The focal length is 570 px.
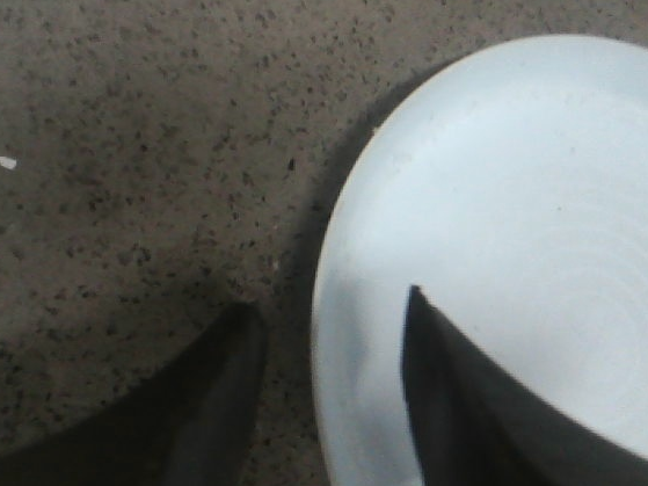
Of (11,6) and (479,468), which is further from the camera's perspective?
(11,6)

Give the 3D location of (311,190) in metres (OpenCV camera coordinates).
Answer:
(-0.004, -0.015, 0.158)

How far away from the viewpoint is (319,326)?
5.16 inches

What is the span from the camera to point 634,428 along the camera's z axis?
16.9cm

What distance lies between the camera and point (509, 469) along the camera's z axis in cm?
7.4

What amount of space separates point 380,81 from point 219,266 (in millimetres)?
74

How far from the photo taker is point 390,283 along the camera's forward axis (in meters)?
0.154

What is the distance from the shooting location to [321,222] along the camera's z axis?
158 millimetres

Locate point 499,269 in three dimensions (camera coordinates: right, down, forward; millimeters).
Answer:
(51, 8, 166)

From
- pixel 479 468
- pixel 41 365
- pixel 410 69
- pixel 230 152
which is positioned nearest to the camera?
pixel 479 468

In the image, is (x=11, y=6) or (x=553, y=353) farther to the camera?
(x=553, y=353)

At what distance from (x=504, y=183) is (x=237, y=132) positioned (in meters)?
0.081

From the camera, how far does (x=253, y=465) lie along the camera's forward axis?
142 millimetres

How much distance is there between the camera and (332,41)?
0.169 m

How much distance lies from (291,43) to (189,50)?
0.029 meters

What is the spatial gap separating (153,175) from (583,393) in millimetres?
136

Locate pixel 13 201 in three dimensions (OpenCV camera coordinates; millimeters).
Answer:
(-74, -10, 138)

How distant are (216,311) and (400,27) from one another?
0.104 meters

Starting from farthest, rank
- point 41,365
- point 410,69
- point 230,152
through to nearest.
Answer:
point 410,69 → point 230,152 → point 41,365

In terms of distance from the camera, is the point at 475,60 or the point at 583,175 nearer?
the point at 475,60

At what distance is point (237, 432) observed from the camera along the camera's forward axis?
4.16 inches

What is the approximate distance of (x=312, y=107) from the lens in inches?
6.43

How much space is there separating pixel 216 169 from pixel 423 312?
0.225ft
